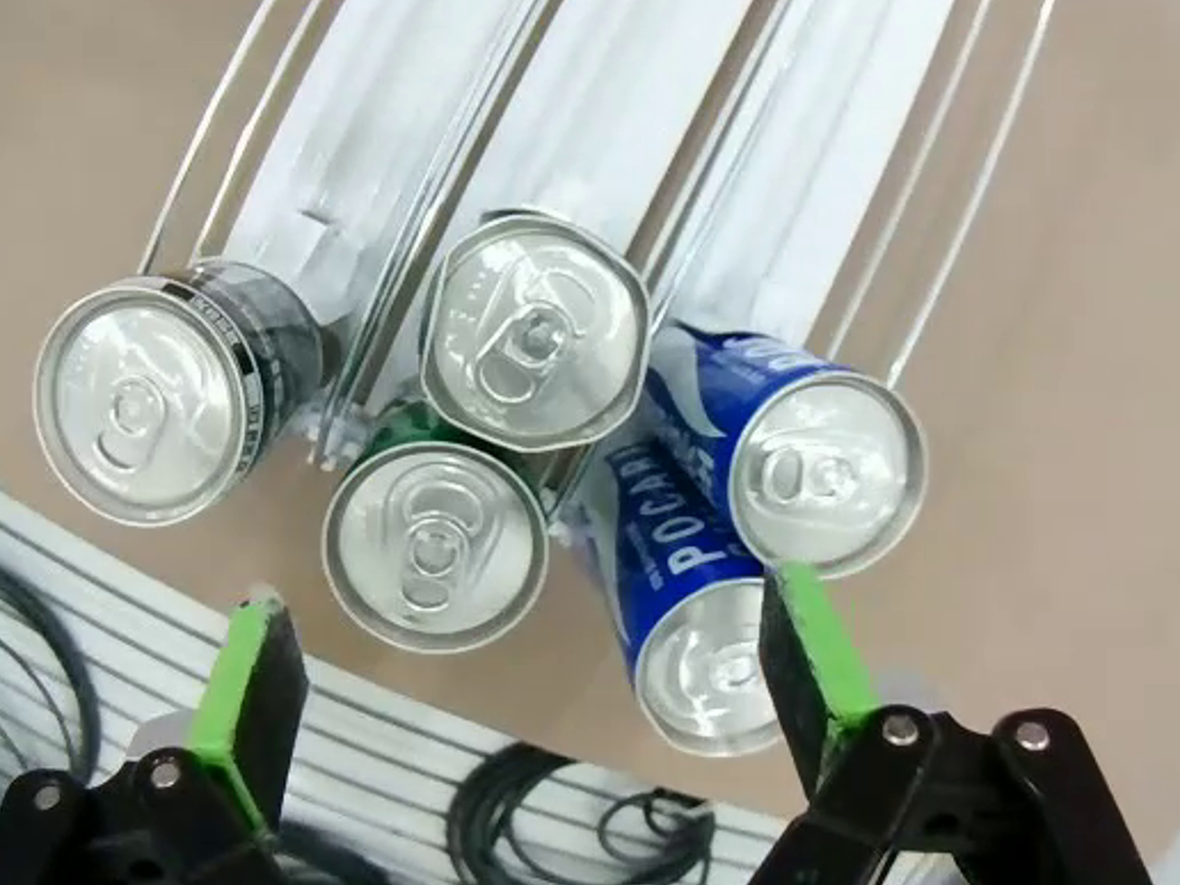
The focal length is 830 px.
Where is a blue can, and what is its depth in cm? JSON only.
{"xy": [678, 572], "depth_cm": 20.0}
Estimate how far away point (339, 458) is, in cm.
30.8
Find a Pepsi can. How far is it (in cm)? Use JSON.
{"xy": [806, 451], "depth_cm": 18.7}
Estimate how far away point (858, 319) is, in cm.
33.3
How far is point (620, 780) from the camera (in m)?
0.511
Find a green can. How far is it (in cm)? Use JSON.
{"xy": [435, 543], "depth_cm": 18.0}
